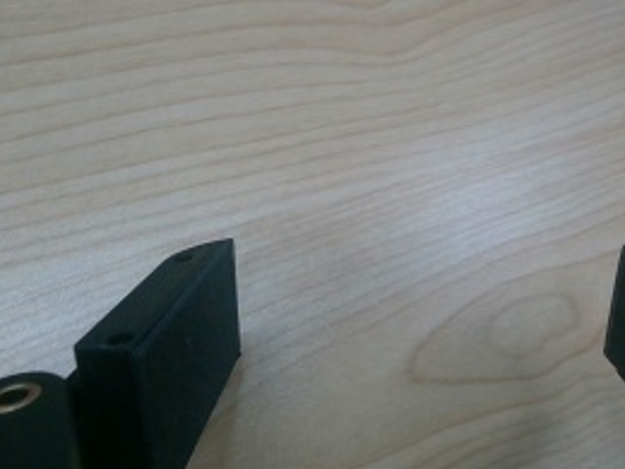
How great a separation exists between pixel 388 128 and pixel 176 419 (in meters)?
0.101

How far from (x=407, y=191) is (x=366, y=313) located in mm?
37

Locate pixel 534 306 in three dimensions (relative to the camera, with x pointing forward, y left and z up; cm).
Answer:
(11.7, -5.2, -1.7)

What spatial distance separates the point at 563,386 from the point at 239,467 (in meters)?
0.069

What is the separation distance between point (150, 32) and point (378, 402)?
0.419 feet

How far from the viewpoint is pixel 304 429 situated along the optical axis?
0.101m

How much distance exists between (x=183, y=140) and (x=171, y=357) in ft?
0.268

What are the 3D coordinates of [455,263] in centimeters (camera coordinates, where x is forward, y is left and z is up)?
(12.3, -3.5, -0.7)

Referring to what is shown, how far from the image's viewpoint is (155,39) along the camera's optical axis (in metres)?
0.162

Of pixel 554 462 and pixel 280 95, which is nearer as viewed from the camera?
pixel 554 462

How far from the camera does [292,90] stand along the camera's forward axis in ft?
0.502

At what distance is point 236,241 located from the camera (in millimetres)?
124

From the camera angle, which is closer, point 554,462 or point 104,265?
point 554,462

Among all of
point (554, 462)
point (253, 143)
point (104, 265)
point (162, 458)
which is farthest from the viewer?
point (253, 143)

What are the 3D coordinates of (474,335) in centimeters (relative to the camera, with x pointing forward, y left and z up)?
(11.3, -3.6, -2.2)

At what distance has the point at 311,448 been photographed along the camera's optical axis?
0.326ft

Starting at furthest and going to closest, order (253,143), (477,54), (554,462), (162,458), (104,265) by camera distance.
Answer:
(477,54) → (253,143) → (104,265) → (554,462) → (162,458)

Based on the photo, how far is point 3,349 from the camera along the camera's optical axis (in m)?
0.108

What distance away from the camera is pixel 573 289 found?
12.0 centimetres

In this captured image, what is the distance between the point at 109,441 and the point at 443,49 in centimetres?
14.9

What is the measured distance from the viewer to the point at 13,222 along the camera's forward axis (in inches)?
4.91

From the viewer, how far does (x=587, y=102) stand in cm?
15.8

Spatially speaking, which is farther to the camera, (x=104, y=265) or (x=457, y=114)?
(x=457, y=114)
